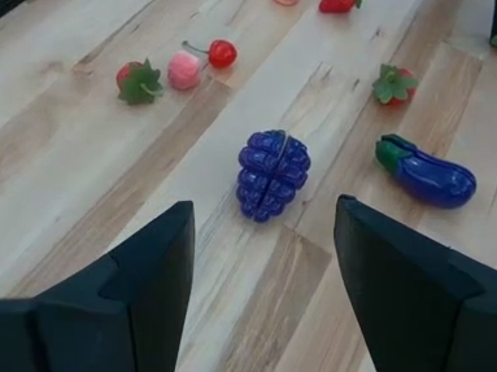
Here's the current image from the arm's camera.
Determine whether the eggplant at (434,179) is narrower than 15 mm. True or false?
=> False
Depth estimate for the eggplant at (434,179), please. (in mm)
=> About 301 mm from the camera.
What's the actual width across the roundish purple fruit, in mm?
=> Somewhere near 46 mm.
